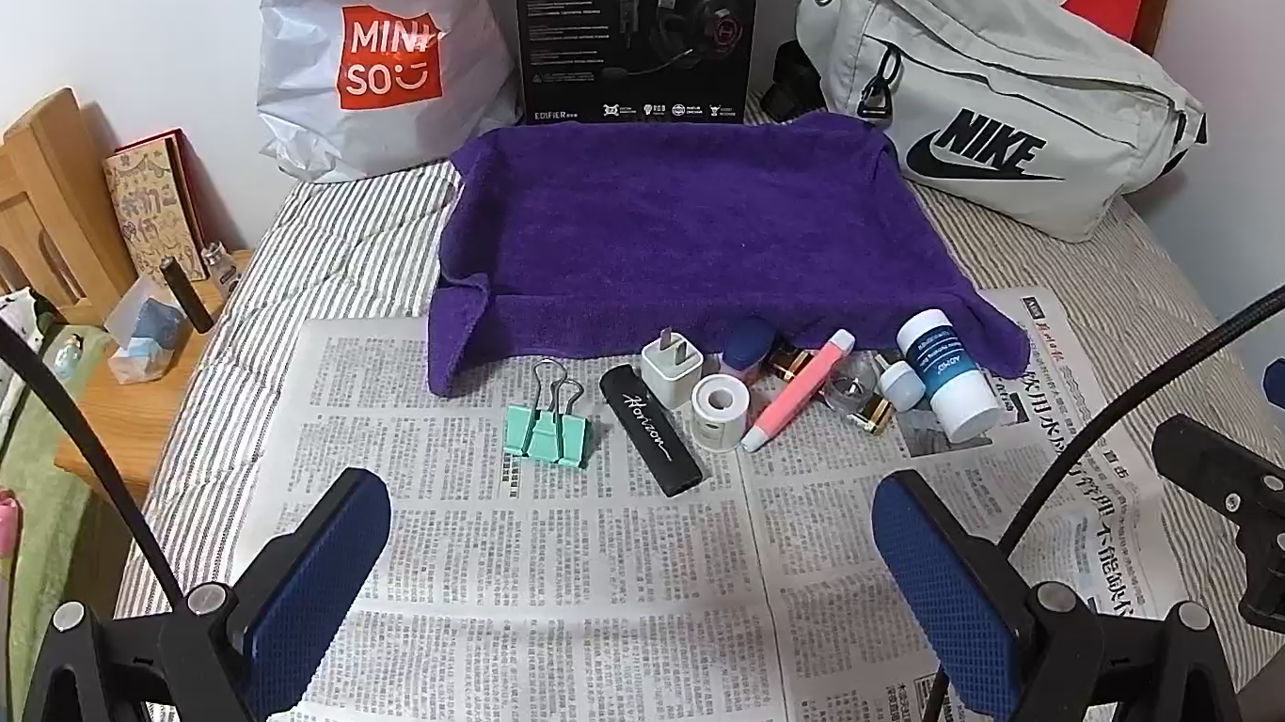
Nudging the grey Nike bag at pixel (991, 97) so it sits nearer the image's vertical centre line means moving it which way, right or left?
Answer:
left
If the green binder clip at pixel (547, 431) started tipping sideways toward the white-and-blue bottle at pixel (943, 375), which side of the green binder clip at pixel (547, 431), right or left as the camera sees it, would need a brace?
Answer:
right
